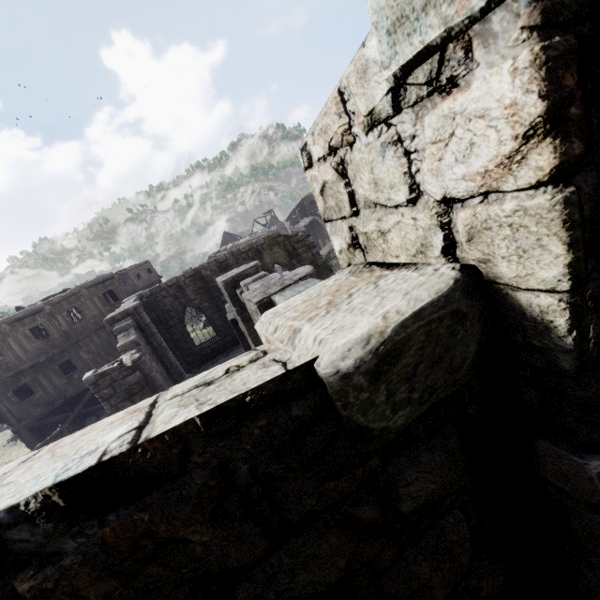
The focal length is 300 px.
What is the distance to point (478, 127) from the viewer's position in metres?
0.88

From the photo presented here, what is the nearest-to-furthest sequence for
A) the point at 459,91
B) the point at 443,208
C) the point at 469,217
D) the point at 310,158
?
the point at 459,91 → the point at 469,217 → the point at 443,208 → the point at 310,158

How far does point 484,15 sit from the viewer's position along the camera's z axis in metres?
0.73

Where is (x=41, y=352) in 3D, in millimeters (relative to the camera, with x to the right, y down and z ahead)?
(-16089, 3241, 18688)

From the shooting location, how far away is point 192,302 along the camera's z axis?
1983 cm

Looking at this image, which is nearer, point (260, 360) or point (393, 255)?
point (260, 360)

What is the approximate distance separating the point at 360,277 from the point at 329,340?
0.57 m

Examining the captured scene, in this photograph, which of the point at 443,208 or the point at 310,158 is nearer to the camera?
the point at 443,208

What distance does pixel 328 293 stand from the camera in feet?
4.73

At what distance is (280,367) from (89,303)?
24.3m

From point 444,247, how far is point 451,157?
341mm

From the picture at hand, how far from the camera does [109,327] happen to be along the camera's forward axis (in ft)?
45.4

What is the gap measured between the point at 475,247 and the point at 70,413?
25.1 meters

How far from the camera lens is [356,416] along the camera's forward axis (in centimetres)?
101

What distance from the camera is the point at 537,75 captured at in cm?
72

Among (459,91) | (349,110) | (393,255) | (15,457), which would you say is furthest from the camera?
(15,457)

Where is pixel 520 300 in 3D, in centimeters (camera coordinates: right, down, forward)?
(76, 0, 103)

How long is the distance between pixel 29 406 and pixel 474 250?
24.8 metres

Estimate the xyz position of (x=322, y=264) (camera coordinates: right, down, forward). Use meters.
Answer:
(1.69, -2.70, 23.06)

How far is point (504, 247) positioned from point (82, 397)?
27.2 m

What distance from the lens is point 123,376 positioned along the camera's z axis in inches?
375

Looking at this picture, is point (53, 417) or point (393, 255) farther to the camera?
point (53, 417)

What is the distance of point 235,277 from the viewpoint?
34.1 feet
